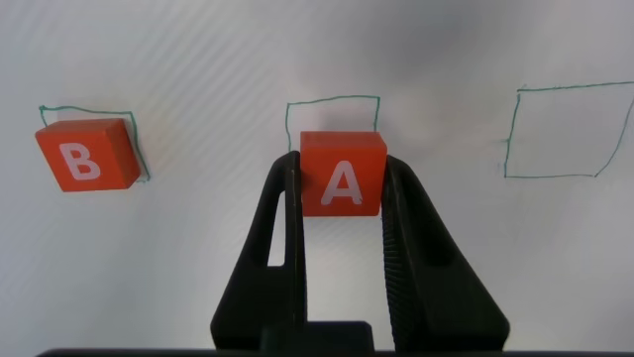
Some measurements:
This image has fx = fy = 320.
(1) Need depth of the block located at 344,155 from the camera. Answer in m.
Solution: 0.111 meters.
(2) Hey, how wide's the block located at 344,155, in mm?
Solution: 29 millimeters.
